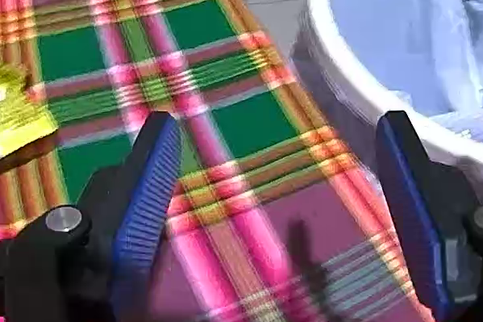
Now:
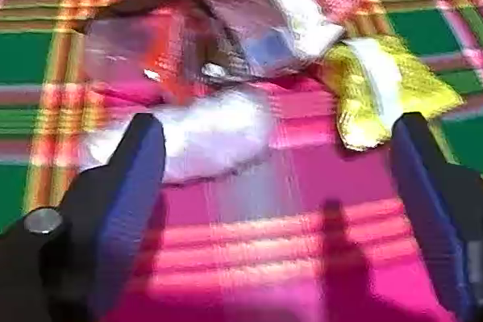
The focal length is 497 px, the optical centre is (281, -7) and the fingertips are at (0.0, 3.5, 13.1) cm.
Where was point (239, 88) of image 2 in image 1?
out of view
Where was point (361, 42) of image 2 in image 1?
out of view
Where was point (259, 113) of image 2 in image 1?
out of view
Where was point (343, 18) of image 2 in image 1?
out of view
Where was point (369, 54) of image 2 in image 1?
out of view
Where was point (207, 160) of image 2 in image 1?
out of view
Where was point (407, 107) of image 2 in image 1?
[2, 139]
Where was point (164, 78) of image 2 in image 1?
out of view
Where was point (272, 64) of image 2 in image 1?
out of view
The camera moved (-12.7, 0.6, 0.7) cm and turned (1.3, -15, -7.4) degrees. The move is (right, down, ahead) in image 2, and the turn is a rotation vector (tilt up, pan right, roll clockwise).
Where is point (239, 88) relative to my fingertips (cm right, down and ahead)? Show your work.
In image 1: out of view, so can't triangulate
Depth ≈ 18.6 cm
Right of the camera = (x - centre x) · depth / focal length = (239 - 281) · 18.6 / 497 = -1.6 cm
Down from the camera = (y - centre y) · depth / focal length = (88 - (-7)) · 18.6 / 497 = 3.6 cm
From the fingertips = (right, down, depth) - fingertips = (-1.6, 3.6, 18.6) - (0.0, 3.5, 13.1) = (-1.6, 0.1, 5.5) cm
Would the fingertips close on that exact spot? no
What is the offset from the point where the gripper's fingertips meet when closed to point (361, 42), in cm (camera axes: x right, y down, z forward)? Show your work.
In image 1: out of view, so can't triangulate
Depth ≈ 20.6 cm
Right of the camera = (x - centre x) · depth / focal length = (361 - 281) · 20.6 / 497 = 3.3 cm
Down from the camera = (y - centre y) · depth / focal length = (42 - (-7)) · 20.6 / 497 = 2.0 cm
From the fingertips = (right, down, depth) - fingertips = (3.3, 2.0, 20.6) - (0.0, 3.5, 13.1) = (3.3, -1.5, 7.5) cm
Would the fingertips close on that exact spot? no
